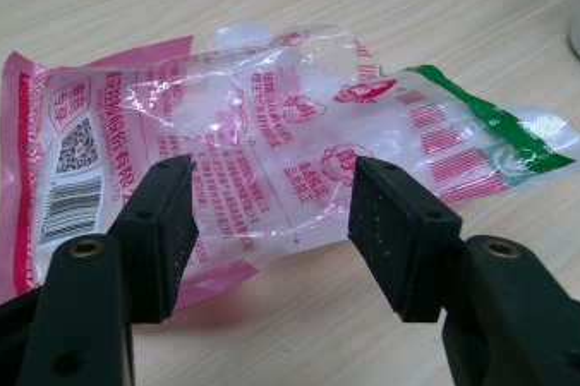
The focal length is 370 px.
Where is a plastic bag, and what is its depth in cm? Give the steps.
Pixel: (263, 141)
Edge pixels: (0, 193), (564, 121)
Apparent size = sqrt((564 - 0)^2 + (193 - 121)^2) = 569 px
Physical size ≈ 23.6 cm
Depth = focal length * physical size / apparent size = 370 * 23.6 / 569 = 15.3 cm
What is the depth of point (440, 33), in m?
0.237
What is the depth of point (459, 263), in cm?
7.3
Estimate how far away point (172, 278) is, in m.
0.082
